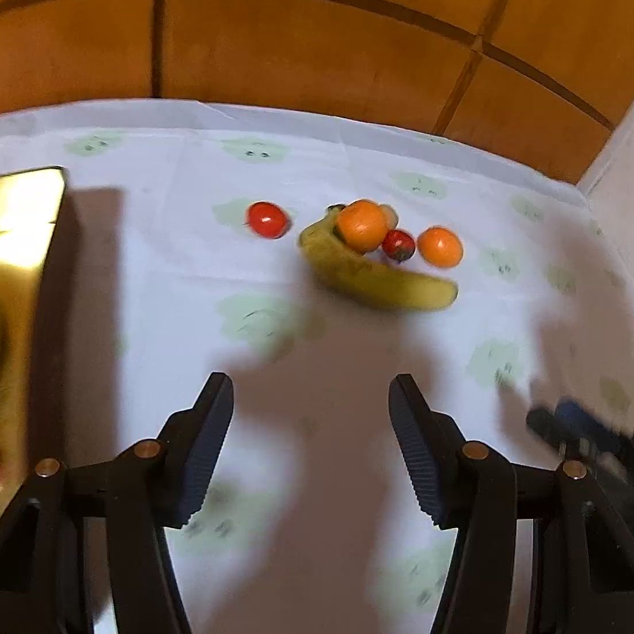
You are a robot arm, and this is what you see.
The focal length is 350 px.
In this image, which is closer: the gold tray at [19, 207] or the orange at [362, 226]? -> gold tray
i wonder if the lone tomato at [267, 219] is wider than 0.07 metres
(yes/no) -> No
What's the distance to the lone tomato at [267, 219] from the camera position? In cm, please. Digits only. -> 25.5
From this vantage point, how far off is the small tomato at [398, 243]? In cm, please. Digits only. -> 27.5
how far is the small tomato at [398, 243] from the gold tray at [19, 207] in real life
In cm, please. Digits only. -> 27.9
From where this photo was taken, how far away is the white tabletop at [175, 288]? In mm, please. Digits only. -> 222
